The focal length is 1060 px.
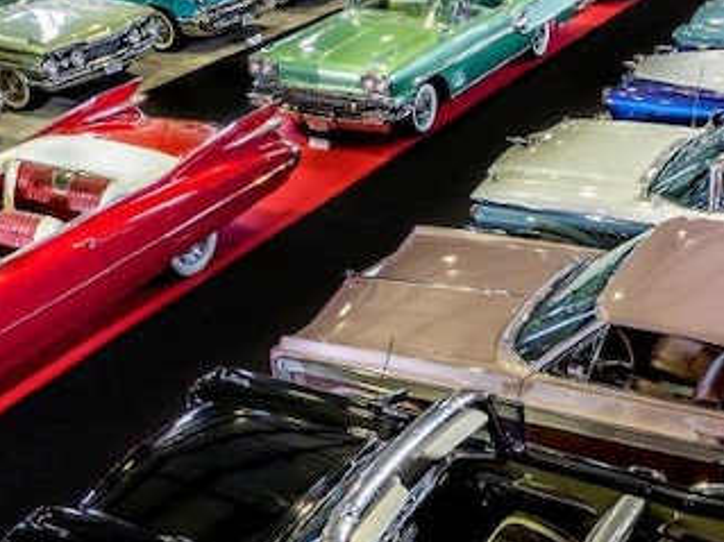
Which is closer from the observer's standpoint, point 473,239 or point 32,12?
point 473,239

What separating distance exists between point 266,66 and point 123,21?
7.90ft

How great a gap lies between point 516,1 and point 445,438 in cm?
772

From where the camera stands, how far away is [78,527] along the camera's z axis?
410 centimetres

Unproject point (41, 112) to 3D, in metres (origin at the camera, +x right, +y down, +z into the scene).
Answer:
(-3.44, -1.70, 11.27)

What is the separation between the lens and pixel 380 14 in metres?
10.4

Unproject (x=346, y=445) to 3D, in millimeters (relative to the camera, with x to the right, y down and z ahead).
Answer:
(-71, 737, 4412)

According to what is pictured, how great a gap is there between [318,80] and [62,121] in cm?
239

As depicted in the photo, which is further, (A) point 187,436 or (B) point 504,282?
(B) point 504,282

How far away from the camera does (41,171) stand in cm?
711

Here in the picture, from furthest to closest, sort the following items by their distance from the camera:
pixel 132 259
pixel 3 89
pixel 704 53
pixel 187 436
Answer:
1. pixel 3 89
2. pixel 704 53
3. pixel 132 259
4. pixel 187 436

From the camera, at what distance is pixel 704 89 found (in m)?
8.43

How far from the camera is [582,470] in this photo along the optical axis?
397 cm

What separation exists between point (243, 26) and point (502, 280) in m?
8.80

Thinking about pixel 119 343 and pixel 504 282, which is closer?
pixel 504 282

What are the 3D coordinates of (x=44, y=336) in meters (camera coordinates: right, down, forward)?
(-1.96, 0.41, 6.42)

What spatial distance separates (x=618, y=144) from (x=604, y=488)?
3788mm

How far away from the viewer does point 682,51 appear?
9.88 m

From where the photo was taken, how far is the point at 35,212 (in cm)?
710

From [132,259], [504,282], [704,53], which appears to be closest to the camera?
[504,282]

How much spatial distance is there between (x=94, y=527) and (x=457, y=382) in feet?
5.99

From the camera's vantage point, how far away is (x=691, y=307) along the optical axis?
455cm

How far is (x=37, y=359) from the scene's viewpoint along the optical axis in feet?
22.7
